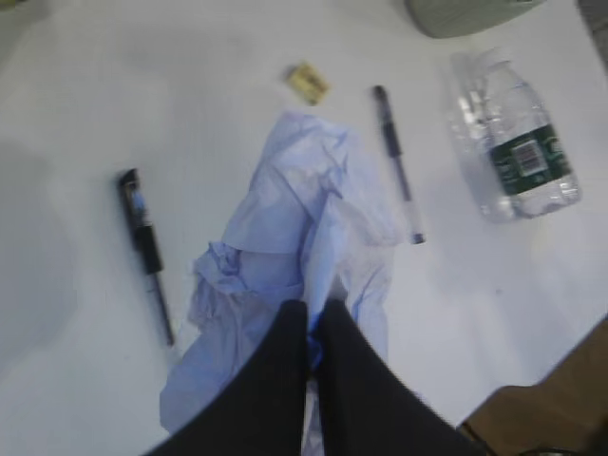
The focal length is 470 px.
After a quarter turn to the left, which edge would the pen near (416, 237) be closer to, the top or bottom? top
Someone named the side of the bottle near (526, 154) that the pen near (416, 237) is on and got it wrong. Which side did they name, right or left? right
